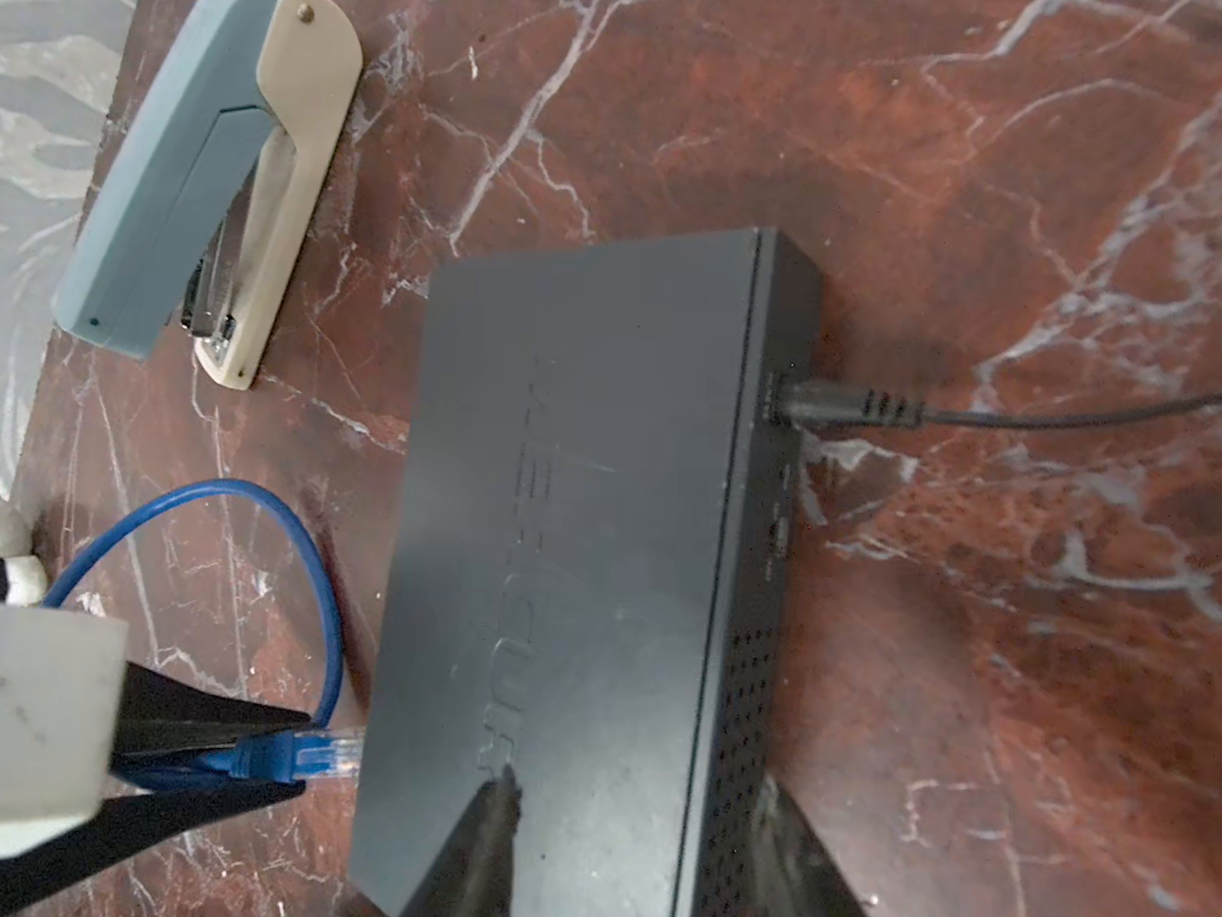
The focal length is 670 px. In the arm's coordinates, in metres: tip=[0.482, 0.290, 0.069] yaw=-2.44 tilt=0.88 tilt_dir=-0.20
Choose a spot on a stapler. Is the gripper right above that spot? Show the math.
Stapler: at (215, 175)
Where the gripper would land: (716, 761)
Gap right in the image: about -0.197 m
Gap up in the image: about 0.167 m
Image right, in the arm's axes = (cos(yaw), sin(yaw)) = (cos(-2.44), sin(-2.44)) = (-0.764, -0.645)
Image up, in the arm's axes = (-sin(yaw), cos(yaw)) = (0.645, -0.764)
Move = gap right * image right + gap up * image up = -0.197 * (-0.764, -0.645) + 0.167 * (0.645, -0.764) = (0.258, -0.001) m
New position = tip + move = (0.482, 0.290) + (0.258, -0.001) = (0.740, 0.289) m
Length of the move = sqrt(0.258^2 + (-0.001)^2) = 0.258 m
Lined up (within 0.02 m)? 0.258 >= 0.02, so no
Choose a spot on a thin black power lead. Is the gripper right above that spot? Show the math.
Thin black power lead: at (846, 409)
Where the gripper would land: (716, 761)
Gap right in the image: about 0.022 m
Gap up in the image: about 0.059 m
Image right, in the arm's axes = (cos(yaw), sin(yaw)) = (cos(-2.44), sin(-2.44)) = (-0.764, -0.645)
Image up, in the arm's axes = (-sin(yaw), cos(yaw)) = (0.645, -0.764)
Move = gap right * image right + gap up * image up = 0.022 * (-0.764, -0.645) + 0.059 * (0.645, -0.764) = (0.021, -0.059) m
New position = tip + move = (0.482, 0.290) + (0.021, -0.059) = (0.503, 0.231) m
Length of the move = sqrt(0.021^2 + (-0.059)^2) = 0.063 m
Lined up (within 0.02 m)? 0.063 >= 0.02, so no
